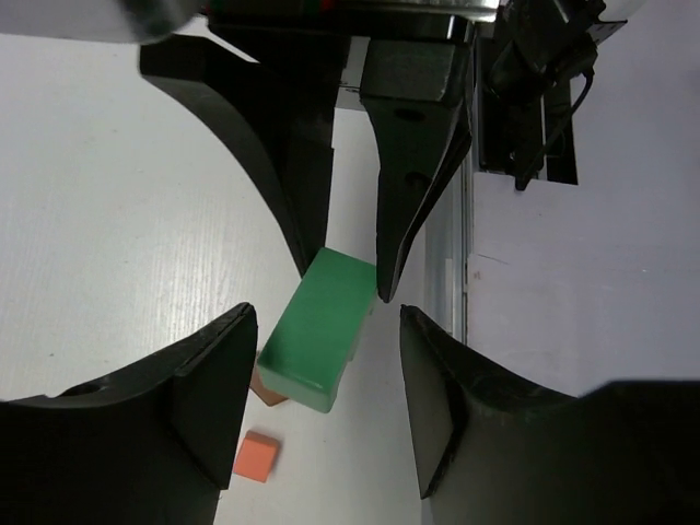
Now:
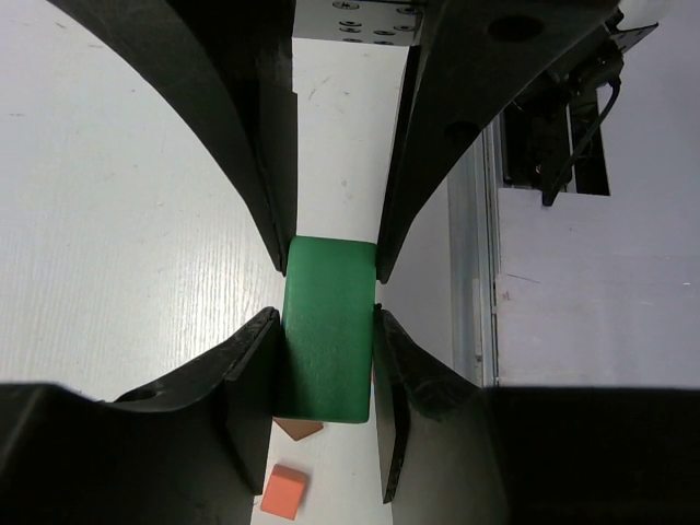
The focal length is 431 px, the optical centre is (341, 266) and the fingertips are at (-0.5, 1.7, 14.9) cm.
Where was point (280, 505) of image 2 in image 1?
[252, 469]
